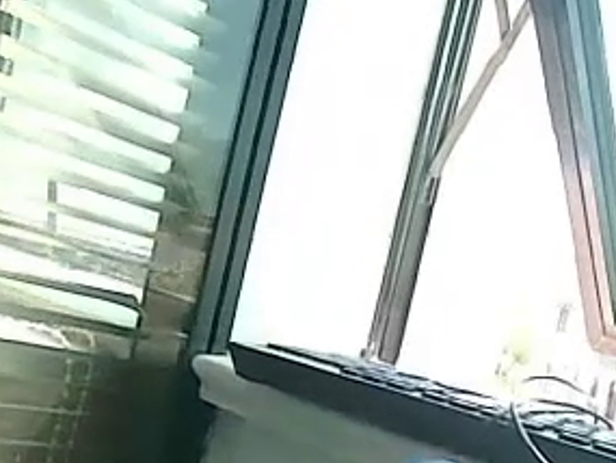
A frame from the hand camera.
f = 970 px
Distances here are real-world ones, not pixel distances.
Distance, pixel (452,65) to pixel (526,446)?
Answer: 368 mm
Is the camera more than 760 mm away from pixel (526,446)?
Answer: No
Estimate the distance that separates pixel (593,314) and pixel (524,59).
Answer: 248 mm
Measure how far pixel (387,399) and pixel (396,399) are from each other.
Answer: 6 mm
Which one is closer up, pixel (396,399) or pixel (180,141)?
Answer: Pixel (396,399)
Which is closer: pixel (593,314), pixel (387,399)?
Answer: Pixel (387,399)
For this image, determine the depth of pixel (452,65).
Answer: 727 mm
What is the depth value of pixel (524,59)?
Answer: 772 mm
